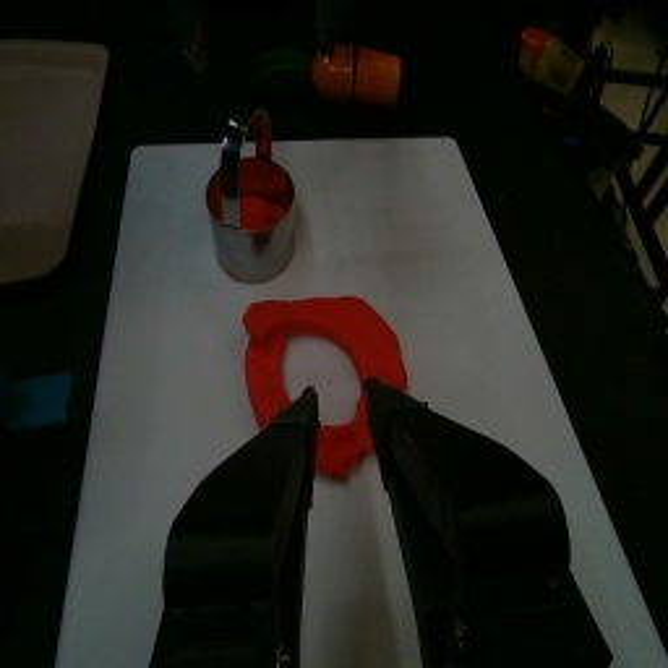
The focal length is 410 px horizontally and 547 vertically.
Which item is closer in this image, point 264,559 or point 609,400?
point 264,559

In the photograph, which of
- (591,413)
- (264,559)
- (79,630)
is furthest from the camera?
(591,413)

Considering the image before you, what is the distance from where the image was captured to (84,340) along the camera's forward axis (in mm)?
238

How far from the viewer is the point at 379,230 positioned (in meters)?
0.301

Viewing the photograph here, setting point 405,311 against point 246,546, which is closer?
point 246,546

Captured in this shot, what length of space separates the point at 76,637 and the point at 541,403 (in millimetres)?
255

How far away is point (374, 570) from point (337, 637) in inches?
1.11

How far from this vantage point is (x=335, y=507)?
0.677 ft

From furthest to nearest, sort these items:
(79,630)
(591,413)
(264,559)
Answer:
(591,413) → (79,630) → (264,559)

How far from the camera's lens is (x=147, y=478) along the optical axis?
205 millimetres

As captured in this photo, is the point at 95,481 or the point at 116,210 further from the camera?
the point at 116,210

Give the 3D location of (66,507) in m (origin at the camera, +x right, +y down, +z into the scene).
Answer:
(-0.131, 0.062, 0.197)

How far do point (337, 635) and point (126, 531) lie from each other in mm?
106

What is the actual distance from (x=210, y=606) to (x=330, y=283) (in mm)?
215

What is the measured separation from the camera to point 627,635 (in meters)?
0.192

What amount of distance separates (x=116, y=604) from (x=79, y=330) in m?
0.124

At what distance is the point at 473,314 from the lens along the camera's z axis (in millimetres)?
277

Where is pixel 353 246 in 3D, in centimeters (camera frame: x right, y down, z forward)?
(1.3, -4.8, 29.2)

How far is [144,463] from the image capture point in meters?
0.209

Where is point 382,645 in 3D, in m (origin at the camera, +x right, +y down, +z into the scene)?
(0.021, 0.103, 0.181)

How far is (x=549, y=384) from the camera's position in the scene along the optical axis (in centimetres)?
25.4

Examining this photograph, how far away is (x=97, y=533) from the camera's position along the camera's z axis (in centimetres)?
19.1
